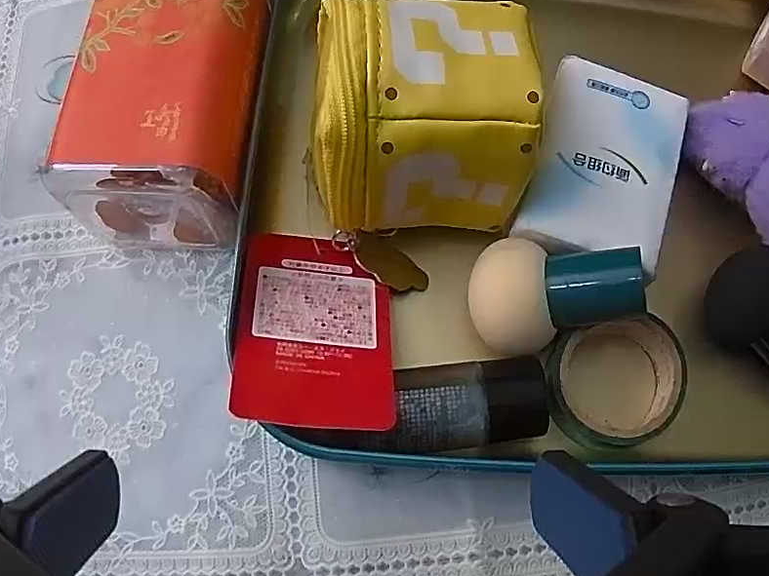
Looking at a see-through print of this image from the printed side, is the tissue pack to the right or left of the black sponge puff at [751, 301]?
left
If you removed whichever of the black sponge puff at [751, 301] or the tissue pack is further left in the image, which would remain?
the black sponge puff
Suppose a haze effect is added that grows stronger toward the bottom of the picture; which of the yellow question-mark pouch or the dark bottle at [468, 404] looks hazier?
the dark bottle
